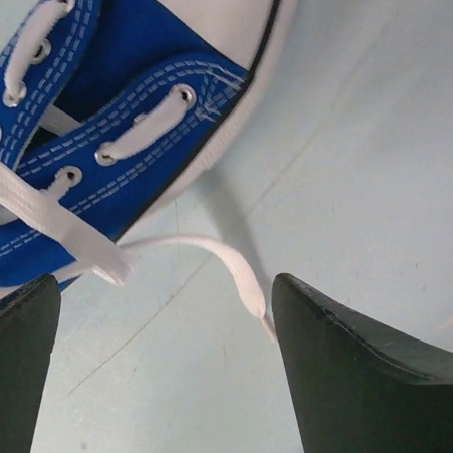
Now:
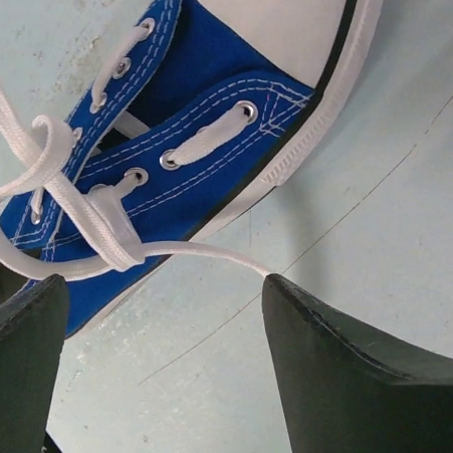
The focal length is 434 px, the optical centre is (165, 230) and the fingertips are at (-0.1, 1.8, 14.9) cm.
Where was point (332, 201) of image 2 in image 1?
[254, 178]
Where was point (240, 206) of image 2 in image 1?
[172, 193]
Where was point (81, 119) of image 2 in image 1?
out of view
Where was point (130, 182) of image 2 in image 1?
[63, 183]
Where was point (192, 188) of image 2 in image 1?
[129, 182]
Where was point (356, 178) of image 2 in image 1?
[274, 154]
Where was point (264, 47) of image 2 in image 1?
[201, 27]
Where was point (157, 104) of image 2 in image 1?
[78, 91]
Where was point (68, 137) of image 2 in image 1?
out of view
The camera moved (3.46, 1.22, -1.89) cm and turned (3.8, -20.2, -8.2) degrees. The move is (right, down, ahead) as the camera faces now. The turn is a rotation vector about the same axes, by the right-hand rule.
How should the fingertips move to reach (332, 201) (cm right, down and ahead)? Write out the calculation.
Match in image 1: (254, 178)
Lens distortion: small
With the camera's turn undone = (254, 178) rotated by (-3.8, 20.2, 8.2) degrees = (438, 229)
Parallax in x = 438 - 332 = 106 px
Pixels from centre = 438 - 165 = 273 px
Depth = (focal length * move right - pixels from centre * move ahead) / parallax = (434 * 3.46 - 273 * (-1.89)) / 106 = (1501.64 - (-515.97)) / 106 = 2017.61 / 106 = 19.0 cm
Right of the camera = (x - centre x) * depth / focal length = (332 - 165) * 19.0 / 434 = 7.3 cm
Down from the camera = (y - centre y) * depth / focal length = (201 - 230) * 19.0 / 434 = -1.3 cm
Offset = (right, down, depth) - fingertips = (7.3, -1.3, 19.0) - (-0.1, 1.8, 14.9) = (7.4, -3.1, 4.1) cm
If I closed now, would that point be between the fingertips? no
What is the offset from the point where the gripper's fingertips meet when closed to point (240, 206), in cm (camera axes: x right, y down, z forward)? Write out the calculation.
Match in image 1: (172, 193)
Lens distortion: small
With the camera's turn undone = (172, 193) rotated by (-3.8, 20.2, 8.2) degrees = (336, 233)
Parallax in x = 336 - 240 = 96 px
Pixels from centre = 336 - 165 = 171 px
Depth = (focal length * move right - pixels from centre * move ahead) / parallax = (434 * 3.46 - 171 * (-1.89)) / 96 = (1501.64 - (-323.19)) / 96 = 1824.83 / 96 = 19.0 cm
Right of the camera = (x - centre x) * depth / focal length = (240 - 165) * 19.0 / 434 = 3.3 cm
Down from the camera = (y - centre y) * depth / focal length = (206 - 230) * 19.0 / 434 = -1.1 cm
Offset = (right, down, depth) - fingertips = (3.3, -1.1, 19.0) - (-0.1, 1.8, 14.9) = (3.4, -2.9, 4.1) cm
If I closed now, would that point be between the fingertips? no
